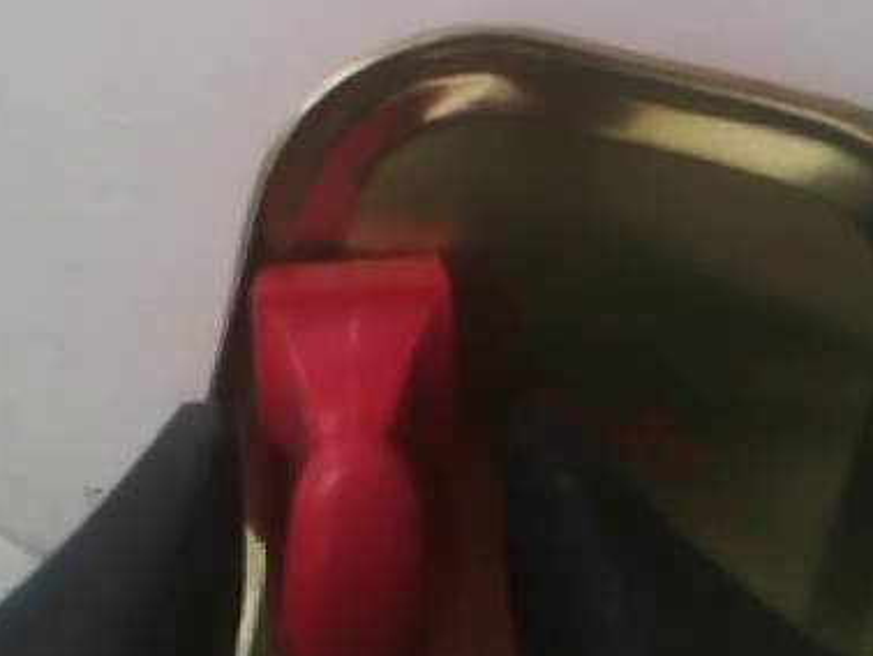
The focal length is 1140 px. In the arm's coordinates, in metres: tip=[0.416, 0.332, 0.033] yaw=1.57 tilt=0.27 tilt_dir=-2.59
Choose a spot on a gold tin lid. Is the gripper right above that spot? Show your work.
Gold tin lid: pixel (730, 252)
Spot straight below the gripper: (372, 543)
Offset right in the picture: about 0.038 m
Offset up in the picture: about 0.030 m
Picture right, in the arm's axes = (cos(yaw), sin(yaw)) = (cos(1.57), sin(1.57)) = (0.001, 1.000)
Picture up, in the arm's axes = (-sin(yaw), cos(yaw)) = (-1.000, 0.001)
Move = offset right * picture right + offset up * picture up = 0.038 * (0.001, 1.000) + 0.030 * (-1.000, 0.001) = (-0.030, 0.038) m
Goal = tip + move = (0.416, 0.332) + (-0.030, 0.038) = (0.386, 0.370) m
Distance to move = sqrt((-0.030)^2 + 0.038^2) = 0.048 m
Lined up (within 0.02 m)? 0.048 >= 0.02, so no
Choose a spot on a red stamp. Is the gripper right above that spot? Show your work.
Red stamp: pixel (349, 414)
Spot straight below the gripper: (372, 543)
Offset right in the picture: about 0.000 m
Offset up in the picture: about 0.019 m
Picture right, in the arm's axes = (cos(yaw), sin(yaw)) = (cos(1.57), sin(1.57)) = (0.001, 1.000)
Picture up, in the arm's axes = (-sin(yaw), cos(yaw)) = (-1.000, 0.001)
Move = offset right * picture right + offset up * picture up = 0.000 * (0.001, 1.000) + 0.019 * (-1.000, 0.001) = (-0.019, 0.000) m
Goal = tip + move = (0.416, 0.332) + (-0.019, 0.000) = (0.397, 0.332) m
Distance to move = sqrt((-0.019)^2 + 0.000^2) = 0.019 m
Lined up (within 0.02 m)? 0.019 < 0.02, so yes
